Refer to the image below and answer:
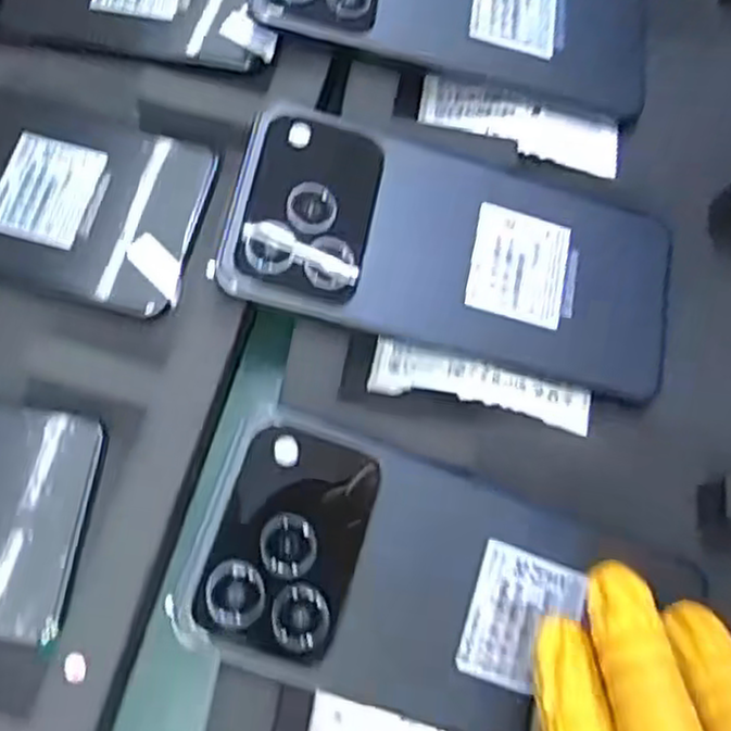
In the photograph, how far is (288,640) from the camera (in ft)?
0.778

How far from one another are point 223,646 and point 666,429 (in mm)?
174

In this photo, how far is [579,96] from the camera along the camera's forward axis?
32.8cm

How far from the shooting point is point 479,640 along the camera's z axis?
253 mm

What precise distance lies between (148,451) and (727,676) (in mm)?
181

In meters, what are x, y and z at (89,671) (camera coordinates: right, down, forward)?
(-0.084, 0.093, 0.243)

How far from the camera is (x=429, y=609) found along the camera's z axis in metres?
0.251

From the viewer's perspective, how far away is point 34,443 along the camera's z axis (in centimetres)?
27.5

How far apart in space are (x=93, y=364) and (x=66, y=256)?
51mm

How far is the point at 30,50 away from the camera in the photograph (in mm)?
331

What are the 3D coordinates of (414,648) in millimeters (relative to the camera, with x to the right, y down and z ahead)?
(15, 86, 247)

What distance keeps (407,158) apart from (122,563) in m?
0.173

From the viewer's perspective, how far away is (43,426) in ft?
0.907

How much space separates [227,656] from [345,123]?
0.186m

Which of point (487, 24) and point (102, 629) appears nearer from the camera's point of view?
point (102, 629)

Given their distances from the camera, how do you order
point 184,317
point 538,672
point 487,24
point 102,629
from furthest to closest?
point 487,24
point 184,317
point 102,629
point 538,672

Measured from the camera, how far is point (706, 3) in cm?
36.0

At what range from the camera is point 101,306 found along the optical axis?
29.1 cm

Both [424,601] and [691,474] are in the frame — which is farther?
[691,474]

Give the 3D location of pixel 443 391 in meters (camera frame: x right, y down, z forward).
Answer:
(0.028, 0.009, 0.293)

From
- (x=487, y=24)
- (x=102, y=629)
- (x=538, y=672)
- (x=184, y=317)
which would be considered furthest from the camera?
(x=487, y=24)

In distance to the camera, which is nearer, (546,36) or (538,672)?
(538,672)

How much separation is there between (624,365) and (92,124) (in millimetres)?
225
